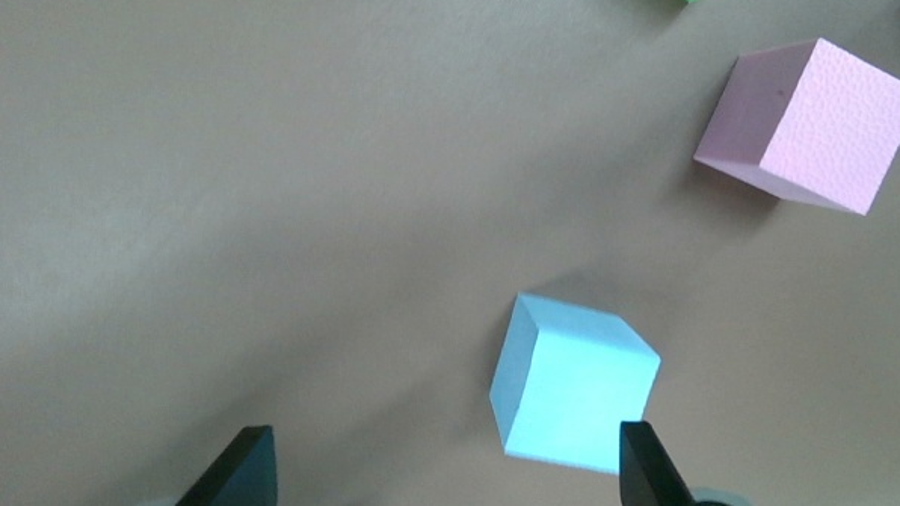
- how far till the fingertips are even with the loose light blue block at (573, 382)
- Close to 0.099 meters.
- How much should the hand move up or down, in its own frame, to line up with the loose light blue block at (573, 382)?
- The gripper should go 0.025 meters down.
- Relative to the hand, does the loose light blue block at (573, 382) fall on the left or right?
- Right, judging by the image.
